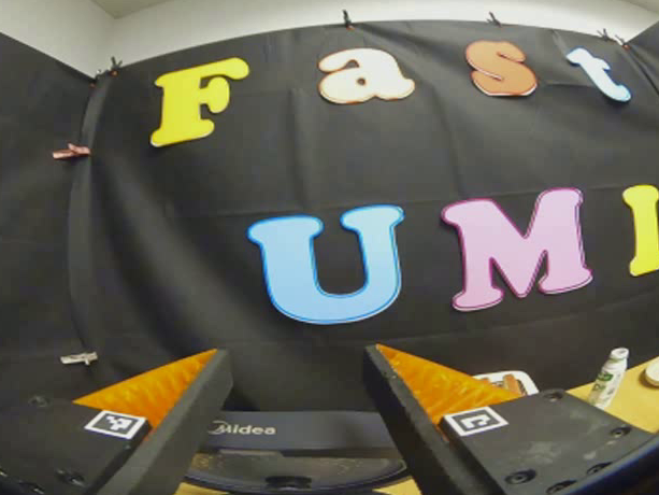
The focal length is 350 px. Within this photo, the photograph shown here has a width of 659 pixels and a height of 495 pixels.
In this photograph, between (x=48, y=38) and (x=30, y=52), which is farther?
(x=48, y=38)

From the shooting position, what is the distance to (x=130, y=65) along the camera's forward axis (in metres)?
0.777

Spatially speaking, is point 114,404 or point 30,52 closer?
point 114,404

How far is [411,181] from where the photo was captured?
0.752 m

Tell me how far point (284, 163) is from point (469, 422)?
0.769 meters

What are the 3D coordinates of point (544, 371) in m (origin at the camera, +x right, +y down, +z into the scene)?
(0.543, 0.364, 0.683)

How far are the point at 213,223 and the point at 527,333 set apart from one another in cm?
80.8

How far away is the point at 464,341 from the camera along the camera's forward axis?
0.727 meters

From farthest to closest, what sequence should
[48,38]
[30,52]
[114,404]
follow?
1. [48,38]
2. [30,52]
3. [114,404]

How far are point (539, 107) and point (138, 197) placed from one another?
1.070 m

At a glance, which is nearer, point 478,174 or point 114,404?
point 114,404

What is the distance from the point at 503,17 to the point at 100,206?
1.420 metres

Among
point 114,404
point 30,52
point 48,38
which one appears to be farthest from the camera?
point 48,38

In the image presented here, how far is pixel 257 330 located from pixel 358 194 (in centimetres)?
43.0

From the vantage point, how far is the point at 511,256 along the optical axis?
0.707 m

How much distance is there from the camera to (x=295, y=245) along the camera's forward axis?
0.768 metres

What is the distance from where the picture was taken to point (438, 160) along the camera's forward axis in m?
0.743

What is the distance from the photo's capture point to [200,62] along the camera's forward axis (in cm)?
77.5

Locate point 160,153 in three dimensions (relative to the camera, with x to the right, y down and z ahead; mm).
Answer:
(-433, -270, 774)

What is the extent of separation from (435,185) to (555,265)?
0.366 m

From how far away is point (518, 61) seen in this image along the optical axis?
701 millimetres

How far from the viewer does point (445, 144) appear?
29.13 inches

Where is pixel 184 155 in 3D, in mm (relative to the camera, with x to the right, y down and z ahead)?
(-362, -258, 773)
